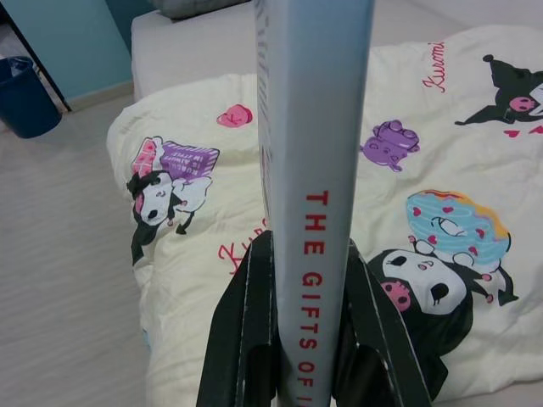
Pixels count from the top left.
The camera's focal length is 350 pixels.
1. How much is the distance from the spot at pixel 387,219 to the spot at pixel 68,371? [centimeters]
86.2 cm
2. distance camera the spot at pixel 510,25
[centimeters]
82.3 cm
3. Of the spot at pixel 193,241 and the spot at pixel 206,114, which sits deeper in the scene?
The spot at pixel 206,114
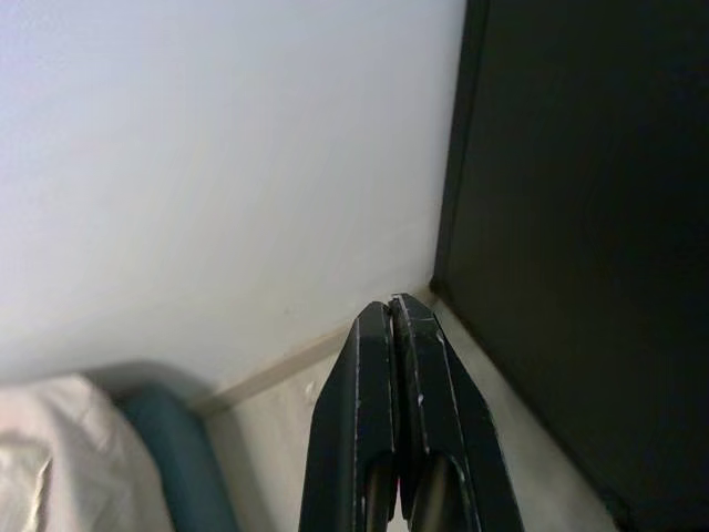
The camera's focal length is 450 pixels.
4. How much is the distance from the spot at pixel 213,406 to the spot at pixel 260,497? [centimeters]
18.0 cm
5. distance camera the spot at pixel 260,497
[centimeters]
79.7 cm
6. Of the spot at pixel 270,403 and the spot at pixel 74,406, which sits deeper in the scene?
The spot at pixel 270,403
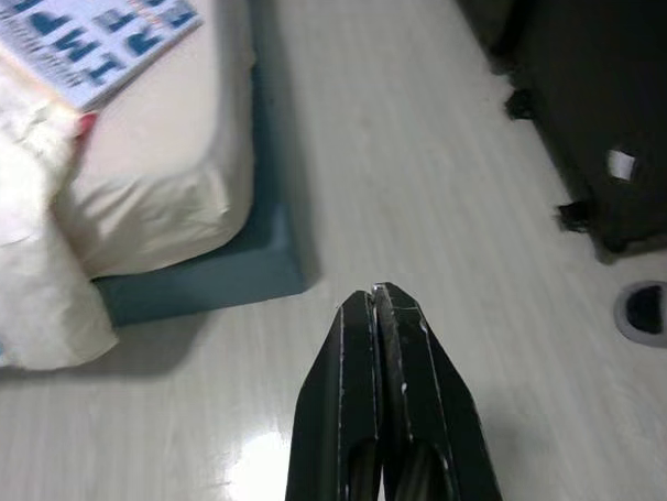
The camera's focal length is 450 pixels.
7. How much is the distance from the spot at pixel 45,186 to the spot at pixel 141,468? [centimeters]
51.1 cm
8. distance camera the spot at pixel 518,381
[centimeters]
75.4 cm
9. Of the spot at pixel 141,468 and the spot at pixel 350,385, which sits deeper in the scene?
The spot at pixel 141,468
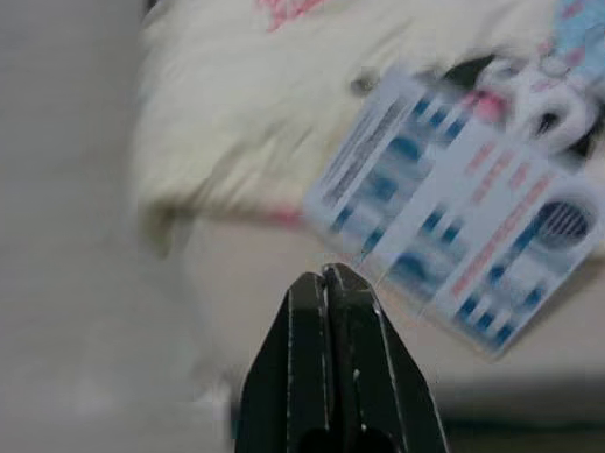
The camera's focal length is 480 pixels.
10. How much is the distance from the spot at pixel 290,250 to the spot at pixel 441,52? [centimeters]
21.3 cm
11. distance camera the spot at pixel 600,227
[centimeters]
32.3 cm
